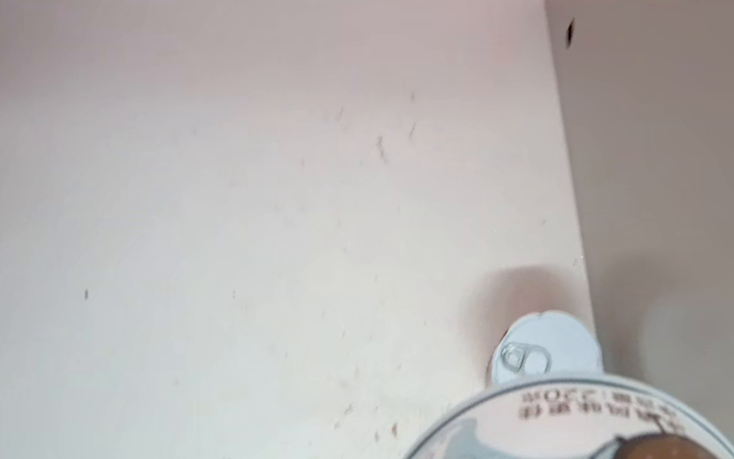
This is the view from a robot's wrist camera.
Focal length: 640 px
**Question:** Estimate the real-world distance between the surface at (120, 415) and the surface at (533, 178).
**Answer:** 326mm

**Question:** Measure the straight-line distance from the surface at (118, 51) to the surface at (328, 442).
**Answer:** 327mm

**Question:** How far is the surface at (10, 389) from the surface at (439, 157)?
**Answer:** 317mm

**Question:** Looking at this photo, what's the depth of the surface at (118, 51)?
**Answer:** 576mm

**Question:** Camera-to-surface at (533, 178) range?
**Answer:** 508mm

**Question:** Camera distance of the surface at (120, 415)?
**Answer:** 490mm

